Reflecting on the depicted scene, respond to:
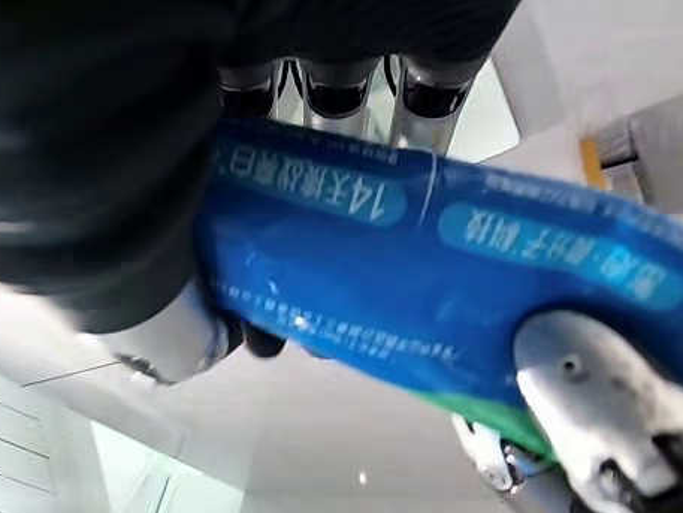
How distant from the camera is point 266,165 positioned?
10.6cm

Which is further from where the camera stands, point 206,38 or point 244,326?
point 244,326

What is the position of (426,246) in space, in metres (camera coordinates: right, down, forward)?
(0.018, -0.002, 0.104)

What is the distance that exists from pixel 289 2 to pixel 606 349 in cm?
8.2

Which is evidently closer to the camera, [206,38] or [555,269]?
[206,38]

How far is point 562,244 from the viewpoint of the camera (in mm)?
97

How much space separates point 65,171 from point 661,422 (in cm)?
10.1

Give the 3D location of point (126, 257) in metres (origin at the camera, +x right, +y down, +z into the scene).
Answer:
(-0.035, 0.000, 0.074)

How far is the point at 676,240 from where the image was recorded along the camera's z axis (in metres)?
0.102

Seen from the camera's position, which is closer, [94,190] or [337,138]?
[94,190]

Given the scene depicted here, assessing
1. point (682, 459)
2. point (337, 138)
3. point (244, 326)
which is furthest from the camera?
point (244, 326)

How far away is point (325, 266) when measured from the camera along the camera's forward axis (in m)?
0.105

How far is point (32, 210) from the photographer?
0.195 feet

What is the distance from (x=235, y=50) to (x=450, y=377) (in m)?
0.088

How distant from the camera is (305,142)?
0.108m

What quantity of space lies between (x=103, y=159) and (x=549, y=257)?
0.266 ft

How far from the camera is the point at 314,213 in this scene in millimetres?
105

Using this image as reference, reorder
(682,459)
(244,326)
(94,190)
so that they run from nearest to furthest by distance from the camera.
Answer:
(94,190) < (682,459) < (244,326)

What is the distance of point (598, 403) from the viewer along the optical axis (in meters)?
0.088

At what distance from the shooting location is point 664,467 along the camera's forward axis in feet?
0.267

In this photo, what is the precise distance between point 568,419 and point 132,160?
0.085 m

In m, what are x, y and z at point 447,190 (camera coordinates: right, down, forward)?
(0.022, -0.013, 0.105)
